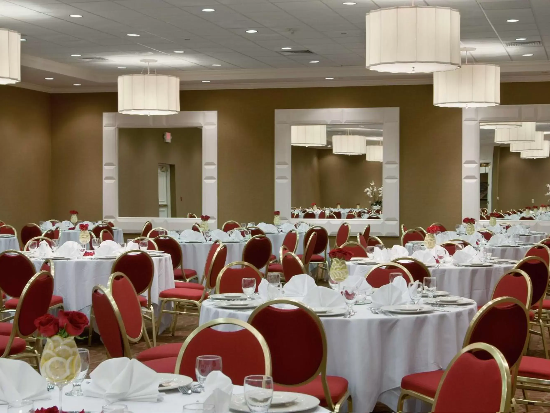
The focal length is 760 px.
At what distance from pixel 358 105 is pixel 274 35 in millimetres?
3907

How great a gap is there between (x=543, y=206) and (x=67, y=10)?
934cm

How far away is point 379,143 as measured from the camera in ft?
47.0

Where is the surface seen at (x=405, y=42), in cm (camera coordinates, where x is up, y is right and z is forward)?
(149, 119, 685)

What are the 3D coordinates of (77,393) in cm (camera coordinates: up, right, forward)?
(-65, -69, 267)

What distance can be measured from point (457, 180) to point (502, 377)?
1185 cm

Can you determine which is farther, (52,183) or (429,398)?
(52,183)

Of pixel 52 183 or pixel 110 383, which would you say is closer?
pixel 110 383

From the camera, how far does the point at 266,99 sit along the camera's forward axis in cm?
1483

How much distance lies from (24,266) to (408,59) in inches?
152

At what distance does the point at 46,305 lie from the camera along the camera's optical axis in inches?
207

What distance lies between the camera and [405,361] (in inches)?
166

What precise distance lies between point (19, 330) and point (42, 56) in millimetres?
8803

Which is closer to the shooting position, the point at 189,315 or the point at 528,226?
the point at 189,315

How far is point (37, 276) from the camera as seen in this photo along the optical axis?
495 centimetres

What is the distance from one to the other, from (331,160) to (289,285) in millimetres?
10202

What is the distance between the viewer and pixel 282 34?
1078 cm

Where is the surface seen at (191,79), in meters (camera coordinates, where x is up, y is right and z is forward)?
(2.40, -1.58, 14.38)

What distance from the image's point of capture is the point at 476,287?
275 inches

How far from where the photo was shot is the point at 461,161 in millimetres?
13930

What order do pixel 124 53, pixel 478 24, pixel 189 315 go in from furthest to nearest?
pixel 124 53 → pixel 478 24 → pixel 189 315

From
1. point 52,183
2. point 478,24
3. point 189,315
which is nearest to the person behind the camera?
point 189,315

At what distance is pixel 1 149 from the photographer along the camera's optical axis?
14254mm
